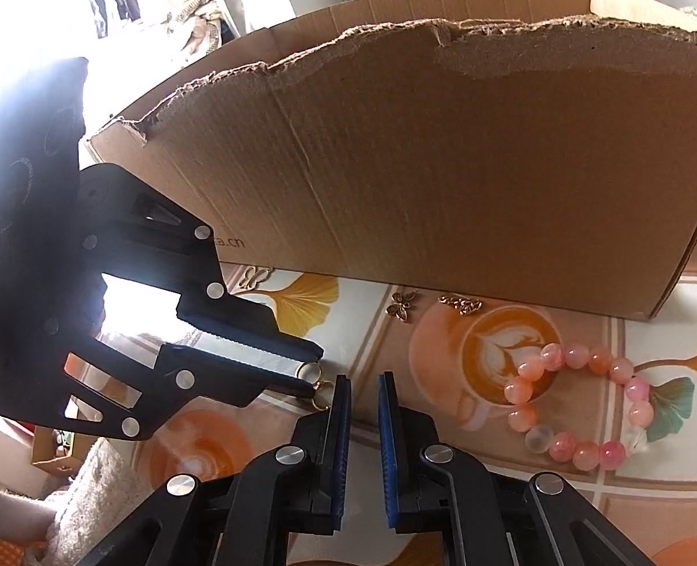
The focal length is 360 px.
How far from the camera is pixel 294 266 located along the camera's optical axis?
0.189 metres

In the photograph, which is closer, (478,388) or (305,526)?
(305,526)

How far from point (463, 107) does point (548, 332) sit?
91 mm

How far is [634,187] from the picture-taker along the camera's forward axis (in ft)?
0.242

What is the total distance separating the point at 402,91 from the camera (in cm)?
8.5

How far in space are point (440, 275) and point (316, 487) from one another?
0.340 ft

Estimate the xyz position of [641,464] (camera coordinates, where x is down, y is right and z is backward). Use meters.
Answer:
(0.060, 0.098, -0.075)

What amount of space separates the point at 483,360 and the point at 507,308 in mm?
28

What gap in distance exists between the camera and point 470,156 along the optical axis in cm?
9.5

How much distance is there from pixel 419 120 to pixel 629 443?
0.124 metres

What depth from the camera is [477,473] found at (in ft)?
0.213

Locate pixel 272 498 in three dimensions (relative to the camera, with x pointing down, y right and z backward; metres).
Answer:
(0.042, -0.016, -0.060)

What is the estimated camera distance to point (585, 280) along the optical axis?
0.367 feet

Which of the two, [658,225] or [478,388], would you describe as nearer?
[658,225]

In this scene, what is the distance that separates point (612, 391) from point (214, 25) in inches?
86.86

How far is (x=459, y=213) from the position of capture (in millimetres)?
116

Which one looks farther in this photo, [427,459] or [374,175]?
[374,175]

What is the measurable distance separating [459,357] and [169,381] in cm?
11.4

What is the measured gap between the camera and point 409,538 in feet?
0.293

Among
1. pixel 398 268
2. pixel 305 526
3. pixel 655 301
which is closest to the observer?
pixel 305 526

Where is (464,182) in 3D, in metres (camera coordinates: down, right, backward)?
(-0.032, 0.036, -0.104)

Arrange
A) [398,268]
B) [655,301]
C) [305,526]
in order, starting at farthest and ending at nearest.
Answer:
[398,268]
[655,301]
[305,526]

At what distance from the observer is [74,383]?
0.107m
